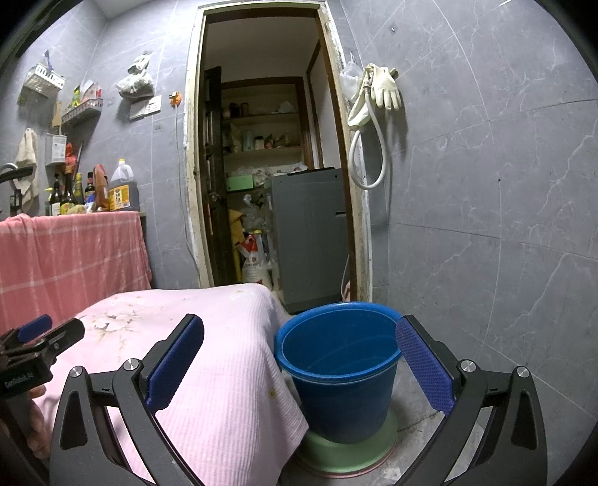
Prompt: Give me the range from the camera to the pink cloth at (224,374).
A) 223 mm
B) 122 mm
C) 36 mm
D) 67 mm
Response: A

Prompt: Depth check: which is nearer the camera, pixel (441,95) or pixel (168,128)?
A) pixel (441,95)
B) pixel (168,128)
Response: A

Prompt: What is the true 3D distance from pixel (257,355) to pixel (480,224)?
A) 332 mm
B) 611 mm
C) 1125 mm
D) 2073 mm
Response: B

